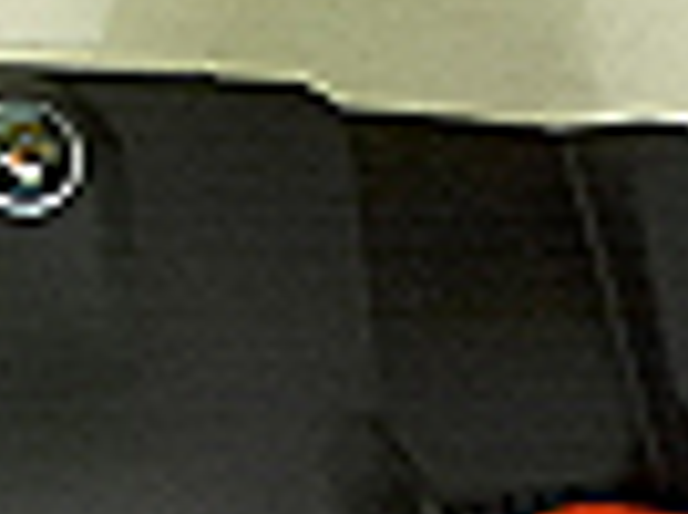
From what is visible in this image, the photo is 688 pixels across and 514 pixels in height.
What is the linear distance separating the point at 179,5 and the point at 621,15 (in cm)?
47.5

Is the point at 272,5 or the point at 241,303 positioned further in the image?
the point at 272,5

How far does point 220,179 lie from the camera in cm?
47.9

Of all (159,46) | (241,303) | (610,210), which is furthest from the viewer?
(159,46)

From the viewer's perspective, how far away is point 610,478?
0.540m

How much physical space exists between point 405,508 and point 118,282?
0.569ft

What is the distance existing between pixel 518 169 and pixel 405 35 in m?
0.331

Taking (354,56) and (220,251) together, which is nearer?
(220,251)

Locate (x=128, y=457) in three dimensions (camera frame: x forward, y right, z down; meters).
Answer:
(0.416, -0.098, 0.092)

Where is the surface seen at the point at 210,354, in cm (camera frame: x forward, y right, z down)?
(44.5, -6.4, 4.7)

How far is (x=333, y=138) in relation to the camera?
0.509 metres

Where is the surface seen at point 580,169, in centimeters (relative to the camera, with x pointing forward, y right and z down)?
(62.4, 15.5, -5.6)

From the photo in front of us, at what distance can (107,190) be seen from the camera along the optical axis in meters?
0.457

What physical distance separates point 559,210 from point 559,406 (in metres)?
0.134

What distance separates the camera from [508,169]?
0.610 m

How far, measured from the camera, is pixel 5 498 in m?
0.394

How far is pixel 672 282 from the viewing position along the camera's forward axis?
576 mm

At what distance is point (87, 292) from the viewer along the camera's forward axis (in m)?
0.437

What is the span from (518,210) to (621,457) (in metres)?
0.166

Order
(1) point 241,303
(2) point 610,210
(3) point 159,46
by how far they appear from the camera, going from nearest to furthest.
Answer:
(1) point 241,303, (2) point 610,210, (3) point 159,46

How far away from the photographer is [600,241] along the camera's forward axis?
60.3 centimetres

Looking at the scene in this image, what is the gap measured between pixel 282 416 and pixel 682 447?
25.0 cm

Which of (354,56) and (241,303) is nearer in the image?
(241,303)
